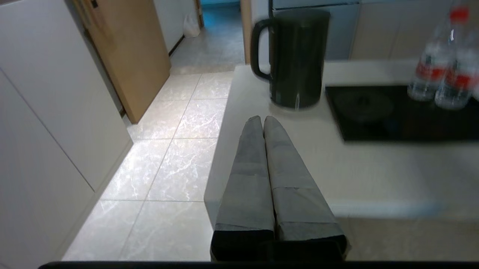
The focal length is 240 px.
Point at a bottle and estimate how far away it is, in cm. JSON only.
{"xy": [438, 54], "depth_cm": 57.4}
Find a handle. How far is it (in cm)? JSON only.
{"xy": [265, 23], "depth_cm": 55.3}
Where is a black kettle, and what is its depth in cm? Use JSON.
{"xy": [298, 26], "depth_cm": 53.0}
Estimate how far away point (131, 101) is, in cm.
218.1
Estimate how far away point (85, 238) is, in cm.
135.9
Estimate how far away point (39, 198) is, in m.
1.160
